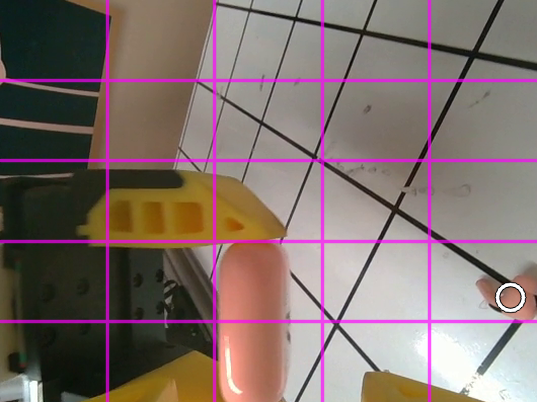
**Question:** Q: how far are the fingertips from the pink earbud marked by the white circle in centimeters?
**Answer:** Looks like 15.7 centimetres.

